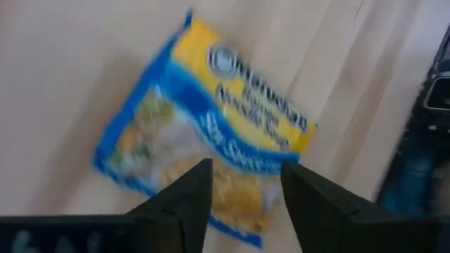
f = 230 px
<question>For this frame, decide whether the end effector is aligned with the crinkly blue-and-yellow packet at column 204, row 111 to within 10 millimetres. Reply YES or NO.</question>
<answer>NO</answer>
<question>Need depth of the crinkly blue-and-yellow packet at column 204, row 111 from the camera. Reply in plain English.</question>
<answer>It's about 134 millimetres away.</answer>
